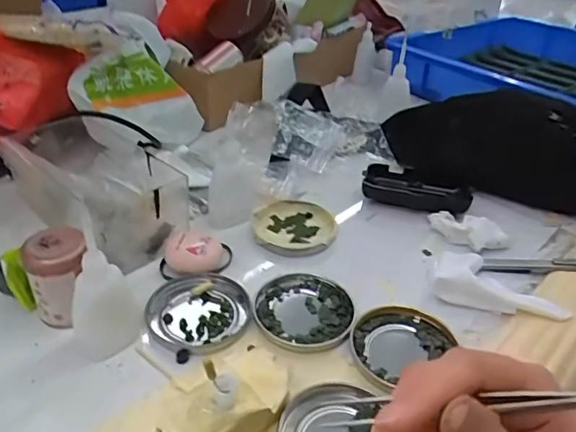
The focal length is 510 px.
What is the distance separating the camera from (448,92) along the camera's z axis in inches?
29.41

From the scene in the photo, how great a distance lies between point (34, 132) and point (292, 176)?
275 millimetres

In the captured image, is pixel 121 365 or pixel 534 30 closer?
pixel 121 365

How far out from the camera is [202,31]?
2.281ft

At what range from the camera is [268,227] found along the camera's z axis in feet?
1.666

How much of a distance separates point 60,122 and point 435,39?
58.8cm

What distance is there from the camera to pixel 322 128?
64.6 centimetres

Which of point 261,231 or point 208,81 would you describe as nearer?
point 261,231

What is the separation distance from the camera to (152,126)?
0.587 meters

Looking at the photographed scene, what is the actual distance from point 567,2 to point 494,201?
171.7 cm

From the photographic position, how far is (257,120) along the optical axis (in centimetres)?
65.1

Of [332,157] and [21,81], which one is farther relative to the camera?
[332,157]

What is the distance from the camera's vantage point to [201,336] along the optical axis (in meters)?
0.383

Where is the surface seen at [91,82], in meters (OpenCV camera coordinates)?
(-0.207, -0.140, 0.532)

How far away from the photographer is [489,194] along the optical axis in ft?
1.837

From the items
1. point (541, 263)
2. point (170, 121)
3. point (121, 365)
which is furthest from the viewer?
point (170, 121)

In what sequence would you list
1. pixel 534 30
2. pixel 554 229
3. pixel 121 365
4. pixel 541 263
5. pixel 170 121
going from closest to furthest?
1. pixel 121 365
2. pixel 541 263
3. pixel 554 229
4. pixel 170 121
5. pixel 534 30

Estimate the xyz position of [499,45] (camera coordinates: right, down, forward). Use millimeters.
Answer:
(381, -308, 934)

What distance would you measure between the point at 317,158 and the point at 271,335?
0.907ft

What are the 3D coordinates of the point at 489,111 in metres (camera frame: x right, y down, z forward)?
(0.217, -0.112, 0.558)

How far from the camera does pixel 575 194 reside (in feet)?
1.770

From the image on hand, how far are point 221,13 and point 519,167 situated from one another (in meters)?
0.477

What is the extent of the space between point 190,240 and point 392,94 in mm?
396
